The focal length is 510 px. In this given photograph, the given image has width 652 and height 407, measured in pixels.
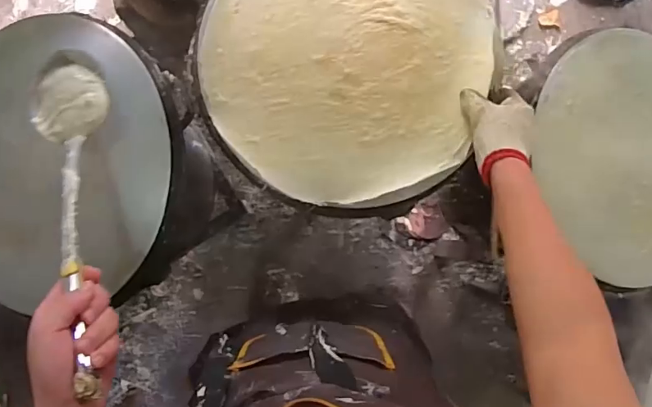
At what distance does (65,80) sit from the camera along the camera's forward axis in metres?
0.46

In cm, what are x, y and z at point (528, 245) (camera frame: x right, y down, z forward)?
(18.9, 4.4, 45.1)

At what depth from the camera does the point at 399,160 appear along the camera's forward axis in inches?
23.52

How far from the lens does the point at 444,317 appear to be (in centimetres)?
147.3

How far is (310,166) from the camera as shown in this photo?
0.60 meters

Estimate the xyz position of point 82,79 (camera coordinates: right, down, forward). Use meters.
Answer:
(-0.255, -0.114, 0.465)

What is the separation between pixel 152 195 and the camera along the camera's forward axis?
0.58 meters

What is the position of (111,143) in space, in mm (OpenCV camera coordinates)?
(-260, -62, 565)

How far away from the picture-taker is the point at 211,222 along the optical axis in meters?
1.06

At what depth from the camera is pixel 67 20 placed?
57.8cm

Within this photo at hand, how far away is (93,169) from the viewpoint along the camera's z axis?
56.0 cm

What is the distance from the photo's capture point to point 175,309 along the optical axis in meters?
1.36
